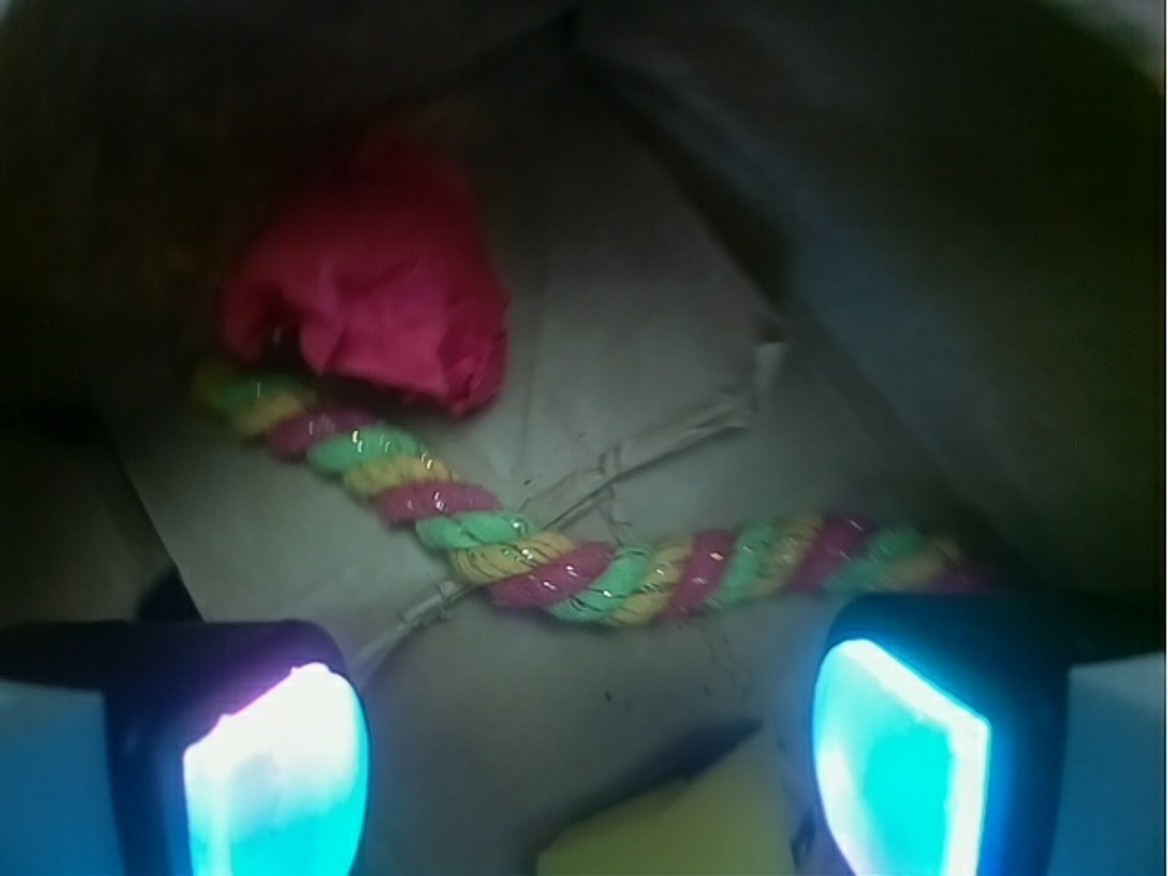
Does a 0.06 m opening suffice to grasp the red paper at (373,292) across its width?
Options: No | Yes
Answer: Yes
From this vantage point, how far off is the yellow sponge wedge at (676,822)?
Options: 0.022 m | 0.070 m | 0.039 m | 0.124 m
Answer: 0.124 m
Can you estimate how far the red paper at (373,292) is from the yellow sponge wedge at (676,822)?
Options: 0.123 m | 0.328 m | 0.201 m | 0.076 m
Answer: 0.123 m
